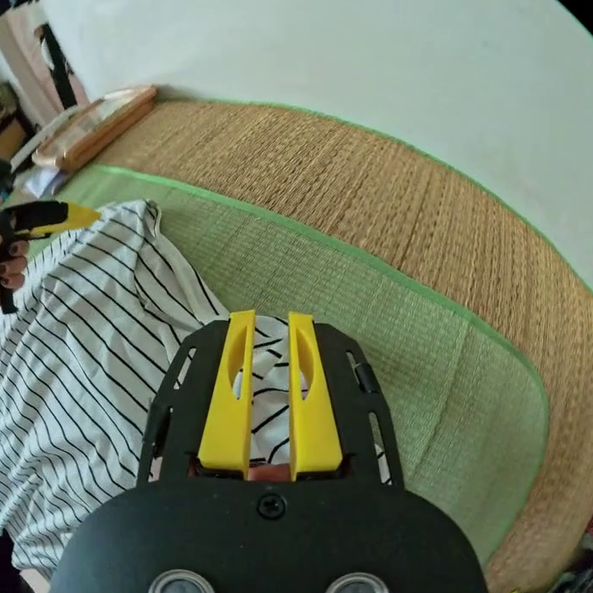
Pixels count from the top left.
Camera distance of point (x=201, y=145)? No need to be exact.
Depth: 18 inches.

What's the as-the-crow-flies distance from point (x=201, y=145) to point (x=230, y=116)? No need to be exact.
Just about 5 inches.

In three-dimensional space, how far apart are point (x=440, y=375) and point (x=420, y=158)? No need to be exact.
About 18 inches apart.

Can you tell how far point (x=420, y=158) is from the camera? No need to be exact.
Roughly 18 inches from the viewpoint.

